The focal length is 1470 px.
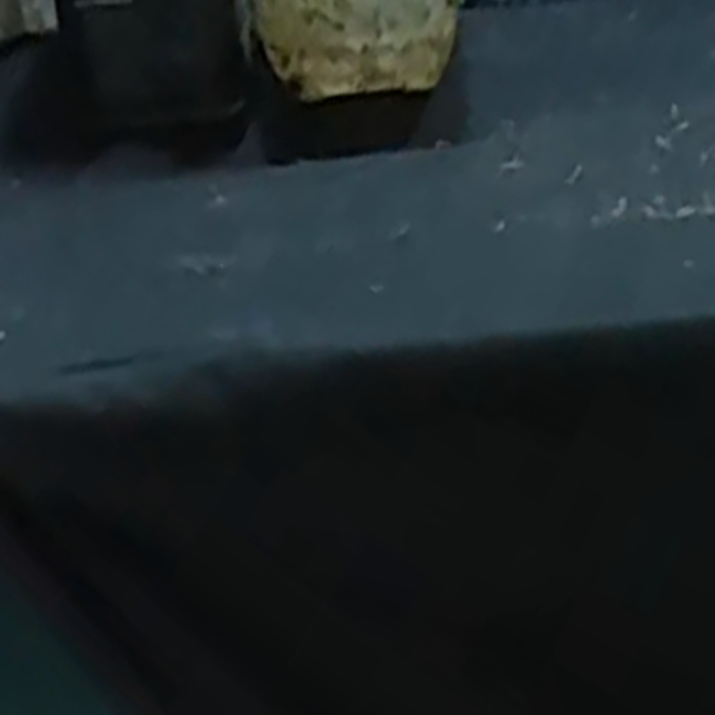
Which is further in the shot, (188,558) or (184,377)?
(188,558)

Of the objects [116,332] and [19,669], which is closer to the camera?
[116,332]

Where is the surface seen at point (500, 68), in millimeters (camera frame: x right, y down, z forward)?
(87, -175, 885)

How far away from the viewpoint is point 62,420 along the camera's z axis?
1.993ft

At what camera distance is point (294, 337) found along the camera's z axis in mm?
607

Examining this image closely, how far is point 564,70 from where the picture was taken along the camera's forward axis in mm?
884

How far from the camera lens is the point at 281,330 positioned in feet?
1.998

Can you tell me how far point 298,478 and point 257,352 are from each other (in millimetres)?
96

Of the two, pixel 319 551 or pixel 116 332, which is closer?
pixel 116 332

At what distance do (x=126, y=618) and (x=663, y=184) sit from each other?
33.3 cm

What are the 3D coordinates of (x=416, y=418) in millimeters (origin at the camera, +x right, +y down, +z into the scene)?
(26, 27, 655)

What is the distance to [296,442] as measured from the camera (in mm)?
660

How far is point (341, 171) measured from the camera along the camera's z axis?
29.20 inches

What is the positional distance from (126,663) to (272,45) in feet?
1.158

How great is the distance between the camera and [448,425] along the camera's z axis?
26.01 inches

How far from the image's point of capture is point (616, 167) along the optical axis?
73.7 cm

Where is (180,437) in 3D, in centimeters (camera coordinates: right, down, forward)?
(-7.5, 3.4, 63.4)

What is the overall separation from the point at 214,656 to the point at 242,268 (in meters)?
0.203

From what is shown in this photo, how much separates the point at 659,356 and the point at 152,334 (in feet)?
0.700

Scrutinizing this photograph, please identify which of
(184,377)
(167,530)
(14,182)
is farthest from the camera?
(14,182)

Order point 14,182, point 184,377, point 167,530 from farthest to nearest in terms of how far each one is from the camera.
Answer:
1. point 14,182
2. point 167,530
3. point 184,377

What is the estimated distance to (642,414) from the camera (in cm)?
64.8

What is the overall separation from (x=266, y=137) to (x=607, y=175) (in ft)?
0.744
